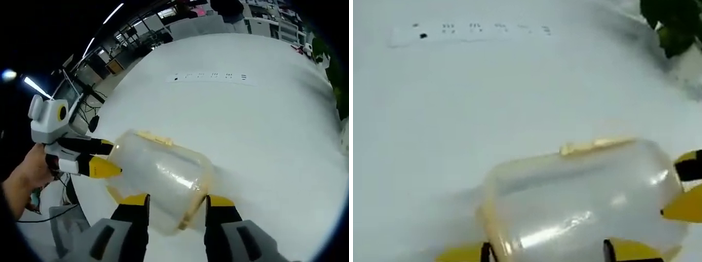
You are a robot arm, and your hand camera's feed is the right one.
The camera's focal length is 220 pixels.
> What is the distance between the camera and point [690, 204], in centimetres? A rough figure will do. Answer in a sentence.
Along the camera's viewing axis, point [690, 204] is 12 centimetres out.
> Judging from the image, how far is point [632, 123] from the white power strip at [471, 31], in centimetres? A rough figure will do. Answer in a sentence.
The segment joining point [632, 123] and the white power strip at [471, 31] has a length of 28 centimetres.
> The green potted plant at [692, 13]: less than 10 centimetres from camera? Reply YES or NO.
NO
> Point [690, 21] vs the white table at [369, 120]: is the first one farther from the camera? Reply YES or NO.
YES
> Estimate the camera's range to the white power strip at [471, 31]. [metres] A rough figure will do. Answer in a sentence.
The white power strip at [471, 31] appears at a camera distance of 0.29 metres.
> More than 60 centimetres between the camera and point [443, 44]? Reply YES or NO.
NO
